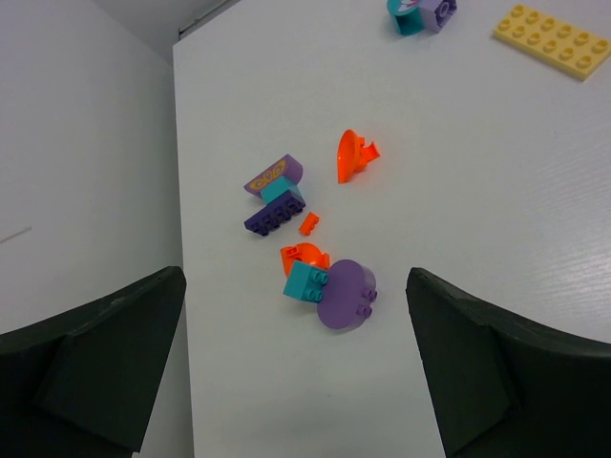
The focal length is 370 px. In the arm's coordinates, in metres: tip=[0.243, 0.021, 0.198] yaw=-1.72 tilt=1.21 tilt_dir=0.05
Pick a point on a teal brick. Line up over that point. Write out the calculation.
Teal brick: pixel (306, 281)
Where the gripper would land: (414, 311)
Error right in the image: about -0.074 m
Error up in the image: about 0.024 m
Image right, in the arm's axes = (cos(yaw), sin(yaw)) = (cos(-1.72), sin(-1.72)) = (-0.149, -0.989)
Image up, in the arm's axes = (-sin(yaw), cos(yaw)) = (0.989, -0.149)
Move = error right * image right + error up * image up = -0.074 * (-0.149, -0.989) + 0.024 * (0.989, -0.149) = (0.035, 0.070) m
Goal = tip + move = (0.243, 0.021) + (0.035, 0.070) = (0.278, 0.091) m
Length of the move = sqrt(0.035^2 + 0.070^2) = 0.078 m
Lined up already (within 0.02 m)? 0.078 >= 0.02, so no
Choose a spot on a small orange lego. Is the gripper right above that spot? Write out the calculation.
Small orange lego: pixel (355, 155)
Where the gripper would land: (414, 311)
Error right in the image: about -0.041 m
Error up in the image: about 0.155 m
Image right, in the arm's axes = (cos(yaw), sin(yaw)) = (cos(-1.72), sin(-1.72)) = (-0.149, -0.989)
Image up, in the arm's axes = (-sin(yaw), cos(yaw)) = (0.989, -0.149)
Move = error right * image right + error up * image up = -0.041 * (-0.149, -0.989) + 0.155 * (0.989, -0.149) = (0.159, 0.017) m
Goal = tip + move = (0.243, 0.021) + (0.159, 0.017) = (0.402, 0.038) m
Length of the move = sqrt(0.159^2 + 0.017^2) = 0.160 m
Lined up (within 0.02 m)? 0.160 >= 0.02, so no
